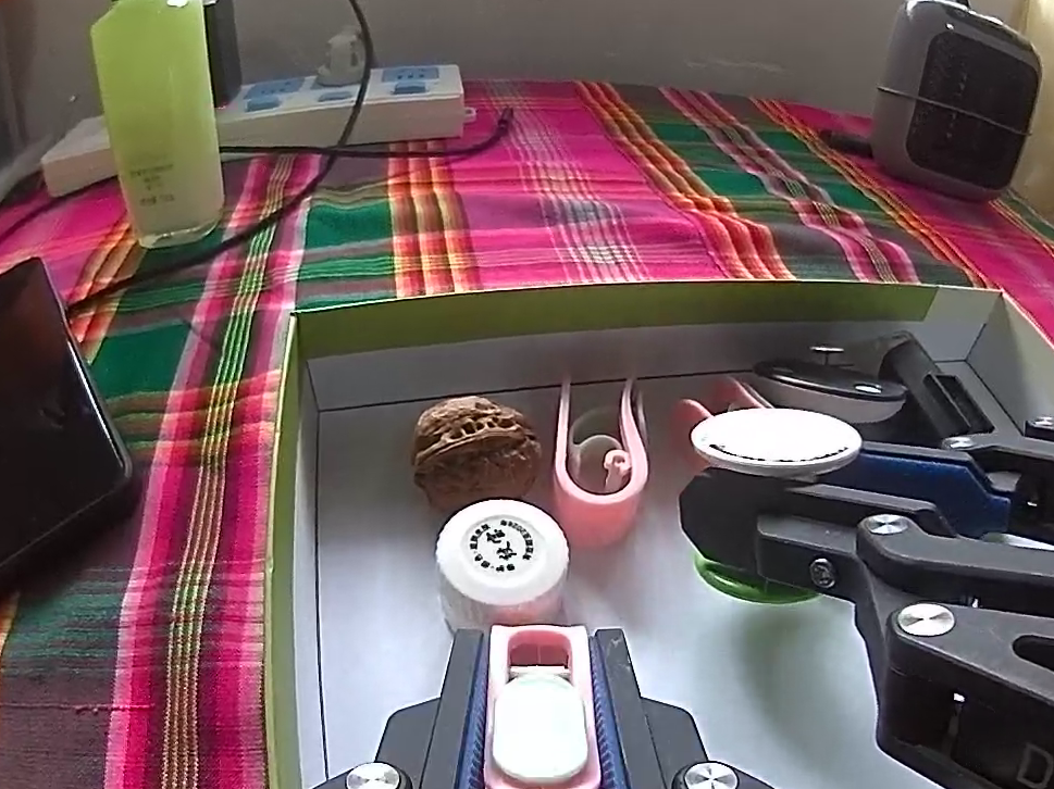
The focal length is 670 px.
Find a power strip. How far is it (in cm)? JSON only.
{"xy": [342, 108], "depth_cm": 30.4}
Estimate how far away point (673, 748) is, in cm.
8.6
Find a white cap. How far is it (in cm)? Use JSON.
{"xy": [501, 564], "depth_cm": 13.2}
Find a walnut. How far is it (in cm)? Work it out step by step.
Location: (478, 450)
Edges: (412, 467), (537, 437)
Span in the image = √((537 - 412)² + (467 - 437)²) = 129 px
Physical span ≈ 2.9 cm
Distance from the camera = focal length · physical span / span in the image = 670 · 2.9 / 129 = 15.1 cm
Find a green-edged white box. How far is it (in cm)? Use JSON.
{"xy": [392, 721], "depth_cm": 9.5}
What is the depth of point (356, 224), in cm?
25.2
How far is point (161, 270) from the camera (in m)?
0.236
